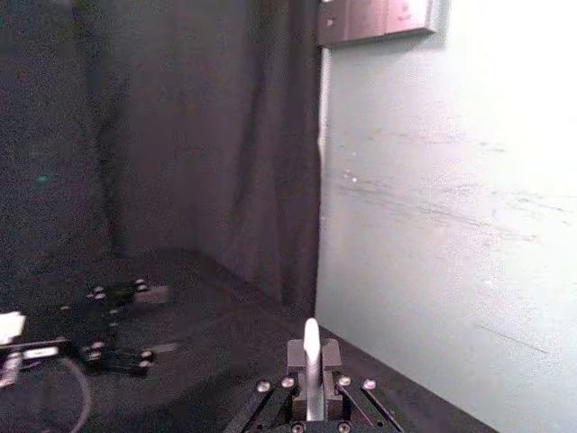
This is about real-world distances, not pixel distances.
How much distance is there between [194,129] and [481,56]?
0.573 meters

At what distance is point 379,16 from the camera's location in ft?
2.221

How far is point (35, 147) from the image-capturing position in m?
0.638

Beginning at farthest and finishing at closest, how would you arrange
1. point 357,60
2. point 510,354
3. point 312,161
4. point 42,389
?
1. point 312,161
2. point 357,60
3. point 510,354
4. point 42,389

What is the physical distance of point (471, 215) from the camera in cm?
64.9

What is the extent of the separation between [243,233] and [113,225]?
0.983 feet

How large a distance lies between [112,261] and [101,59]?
0.407m

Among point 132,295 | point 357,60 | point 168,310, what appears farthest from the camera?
point 357,60

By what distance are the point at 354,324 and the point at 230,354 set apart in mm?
490

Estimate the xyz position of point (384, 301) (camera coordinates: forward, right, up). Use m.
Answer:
(0.821, 0.223, -0.196)

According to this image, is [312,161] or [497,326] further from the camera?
[312,161]

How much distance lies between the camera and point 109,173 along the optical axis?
0.730 metres

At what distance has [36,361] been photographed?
0.313m

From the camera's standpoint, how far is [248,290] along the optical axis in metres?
0.662

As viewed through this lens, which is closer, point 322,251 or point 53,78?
point 53,78

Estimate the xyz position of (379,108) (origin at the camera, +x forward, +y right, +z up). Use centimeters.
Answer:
(75.4, 19.4, 23.1)

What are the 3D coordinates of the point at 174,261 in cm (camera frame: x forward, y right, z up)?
(78.0, -25.0, -9.7)

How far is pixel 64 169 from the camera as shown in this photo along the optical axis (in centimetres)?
67.4

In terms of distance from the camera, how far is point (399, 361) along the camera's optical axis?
0.815 meters

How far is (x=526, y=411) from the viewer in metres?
0.632

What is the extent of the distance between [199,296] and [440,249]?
1.550 ft

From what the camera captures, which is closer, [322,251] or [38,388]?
[38,388]

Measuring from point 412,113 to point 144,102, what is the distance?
540 millimetres
